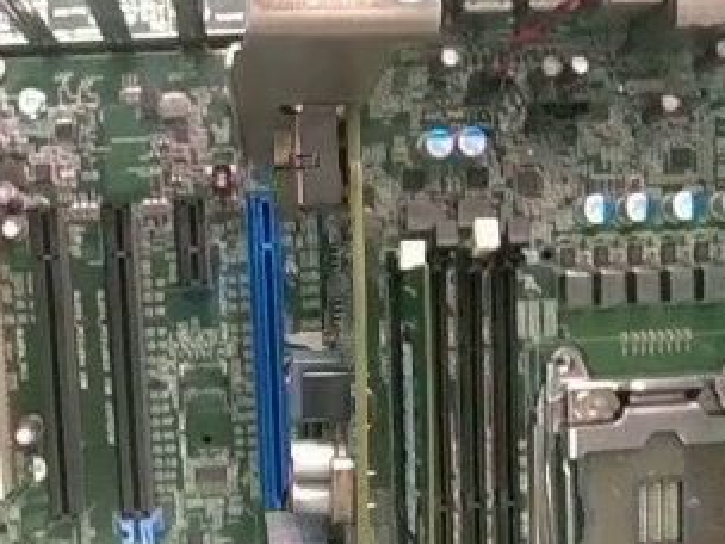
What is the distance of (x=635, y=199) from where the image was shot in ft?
0.918

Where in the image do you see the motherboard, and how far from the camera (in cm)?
(146, 380), 26.7 cm

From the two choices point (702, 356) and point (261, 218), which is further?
point (702, 356)

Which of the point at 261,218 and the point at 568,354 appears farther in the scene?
the point at 568,354

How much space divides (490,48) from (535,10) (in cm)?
1.6

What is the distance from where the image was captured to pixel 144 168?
267mm

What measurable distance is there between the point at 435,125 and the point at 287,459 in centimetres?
10.5

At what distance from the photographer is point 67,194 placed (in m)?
0.263

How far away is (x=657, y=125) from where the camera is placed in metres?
0.289

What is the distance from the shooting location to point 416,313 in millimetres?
276

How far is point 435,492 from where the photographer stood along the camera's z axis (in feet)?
0.903

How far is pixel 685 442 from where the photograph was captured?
28.6 centimetres

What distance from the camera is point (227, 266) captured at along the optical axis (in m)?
0.271

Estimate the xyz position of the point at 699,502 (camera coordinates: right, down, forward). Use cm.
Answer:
(10.2, 7.0, 29.0)

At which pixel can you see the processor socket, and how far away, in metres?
[664,511], 0.288 metres

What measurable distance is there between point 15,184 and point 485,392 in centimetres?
14.8

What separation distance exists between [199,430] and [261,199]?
6.9cm

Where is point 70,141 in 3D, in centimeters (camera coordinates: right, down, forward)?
(-8.3, -3.7, 26.4)

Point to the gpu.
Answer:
[327,497]
